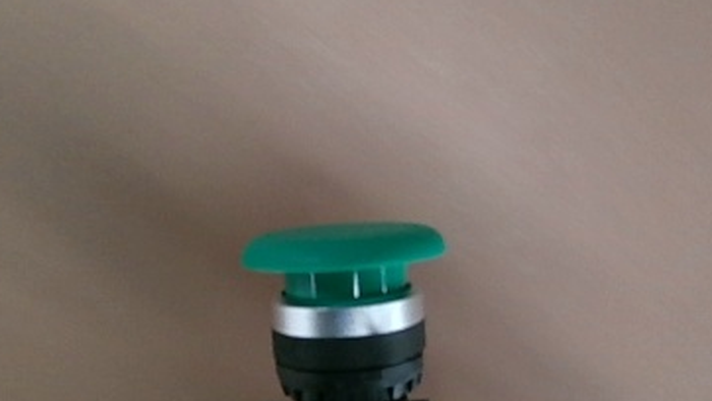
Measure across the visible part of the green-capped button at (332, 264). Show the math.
Actual size: about 3.2 cm
Edge pixels: (261, 271), (437, 256)
Size in pixels = sqrt((437 - 261)^2 + (271 - 256)^2) = 177 px
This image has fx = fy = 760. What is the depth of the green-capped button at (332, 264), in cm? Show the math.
Distance = focal length * actual size / size in pixels = 760 * 3.2 / 177 = 13.7 cm
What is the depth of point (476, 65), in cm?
22.2
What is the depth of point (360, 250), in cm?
13.4
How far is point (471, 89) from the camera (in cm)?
22.3
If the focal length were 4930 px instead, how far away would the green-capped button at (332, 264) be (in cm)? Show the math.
Distance = focal length * actual size / size in pixels = 4930 * 3.2 / 177 = 89.1 cm
